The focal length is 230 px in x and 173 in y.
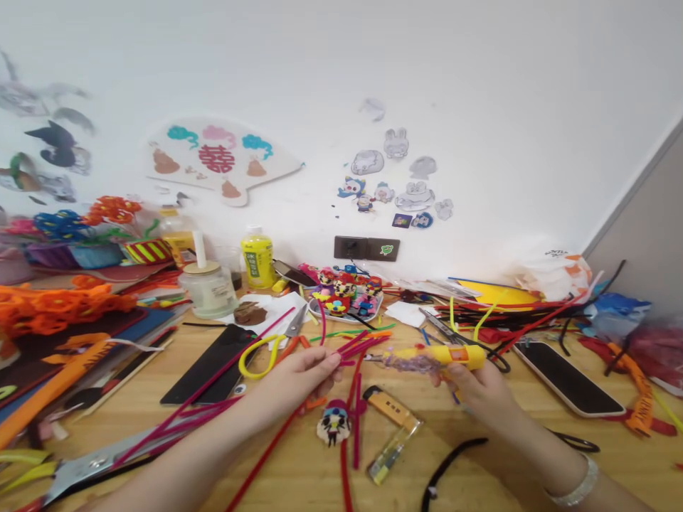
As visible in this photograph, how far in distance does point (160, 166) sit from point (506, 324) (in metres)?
0.85

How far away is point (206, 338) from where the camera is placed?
1.445 ft

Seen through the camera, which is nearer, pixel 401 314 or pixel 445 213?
pixel 401 314

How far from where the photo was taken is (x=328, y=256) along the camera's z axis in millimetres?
627

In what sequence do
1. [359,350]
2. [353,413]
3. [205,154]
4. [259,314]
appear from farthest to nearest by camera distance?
[205,154] > [259,314] > [359,350] > [353,413]

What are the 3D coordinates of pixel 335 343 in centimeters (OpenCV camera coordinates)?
(-0.9, 20.6, 40.8)

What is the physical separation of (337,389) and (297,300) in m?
0.24

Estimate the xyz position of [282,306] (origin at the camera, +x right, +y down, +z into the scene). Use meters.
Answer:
(-0.119, 0.139, 0.494)

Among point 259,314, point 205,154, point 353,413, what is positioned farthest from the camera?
point 205,154

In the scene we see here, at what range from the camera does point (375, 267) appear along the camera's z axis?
63.2 cm

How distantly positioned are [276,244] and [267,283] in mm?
136

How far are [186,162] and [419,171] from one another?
1.614 feet

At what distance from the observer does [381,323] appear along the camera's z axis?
0.46 meters

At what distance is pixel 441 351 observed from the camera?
8.79 inches

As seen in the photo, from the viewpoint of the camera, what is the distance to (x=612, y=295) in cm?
42.1

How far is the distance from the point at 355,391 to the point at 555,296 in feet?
1.79

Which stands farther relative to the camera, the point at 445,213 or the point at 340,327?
the point at 445,213

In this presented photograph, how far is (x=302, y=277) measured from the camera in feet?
1.86

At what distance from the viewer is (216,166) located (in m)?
0.53

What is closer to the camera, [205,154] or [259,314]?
[259,314]

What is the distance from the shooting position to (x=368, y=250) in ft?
1.96

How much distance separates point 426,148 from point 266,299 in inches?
21.63

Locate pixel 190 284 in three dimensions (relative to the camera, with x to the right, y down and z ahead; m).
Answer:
(-0.265, 0.068, 0.453)
